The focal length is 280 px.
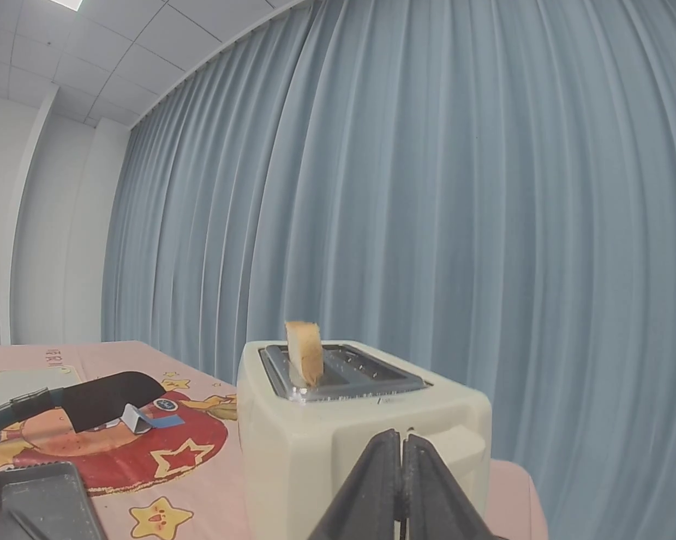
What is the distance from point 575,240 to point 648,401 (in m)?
0.55

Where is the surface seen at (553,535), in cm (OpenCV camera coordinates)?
(65.6, 88.9, 51.1)

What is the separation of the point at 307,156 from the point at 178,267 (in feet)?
3.85

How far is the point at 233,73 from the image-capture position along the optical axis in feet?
6.01

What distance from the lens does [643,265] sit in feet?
1.67

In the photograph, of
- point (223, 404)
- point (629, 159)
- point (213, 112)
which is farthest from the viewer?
point (213, 112)

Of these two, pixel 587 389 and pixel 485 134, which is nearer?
pixel 587 389

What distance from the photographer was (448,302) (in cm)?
82.3

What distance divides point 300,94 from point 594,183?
4.428ft

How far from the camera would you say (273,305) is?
1.26 meters

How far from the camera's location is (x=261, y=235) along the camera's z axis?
50.82 inches

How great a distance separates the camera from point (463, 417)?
122 mm

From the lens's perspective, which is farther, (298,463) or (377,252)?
(377,252)

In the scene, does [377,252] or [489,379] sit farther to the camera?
[377,252]

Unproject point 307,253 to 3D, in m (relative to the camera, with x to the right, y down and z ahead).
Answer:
(-0.126, -0.067, 1.182)

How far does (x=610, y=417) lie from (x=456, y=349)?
1.736 feet

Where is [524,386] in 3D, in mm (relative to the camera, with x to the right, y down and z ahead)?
(544, 349, 678)

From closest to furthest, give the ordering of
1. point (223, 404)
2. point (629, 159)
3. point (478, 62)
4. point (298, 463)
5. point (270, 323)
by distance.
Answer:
point (298, 463) < point (223, 404) < point (629, 159) < point (478, 62) < point (270, 323)

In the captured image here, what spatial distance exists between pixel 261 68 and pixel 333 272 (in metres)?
1.51

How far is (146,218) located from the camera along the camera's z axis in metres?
2.30

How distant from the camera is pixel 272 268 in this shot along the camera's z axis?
1.26 m

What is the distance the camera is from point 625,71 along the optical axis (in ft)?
1.76

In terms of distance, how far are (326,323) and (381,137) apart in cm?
74.4
